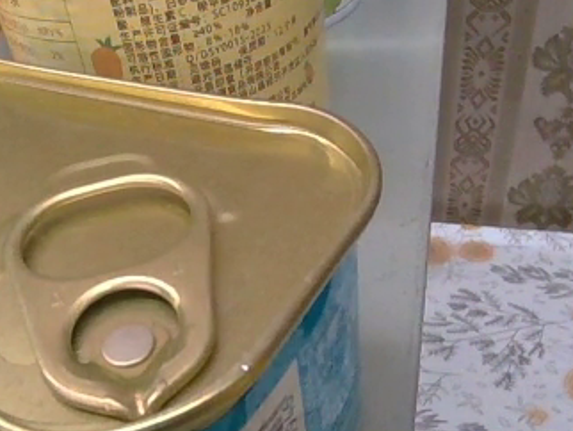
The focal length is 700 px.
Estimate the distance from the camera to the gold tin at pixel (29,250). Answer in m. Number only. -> 0.075
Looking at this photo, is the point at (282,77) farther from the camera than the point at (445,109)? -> no
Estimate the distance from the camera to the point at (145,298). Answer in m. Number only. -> 0.068
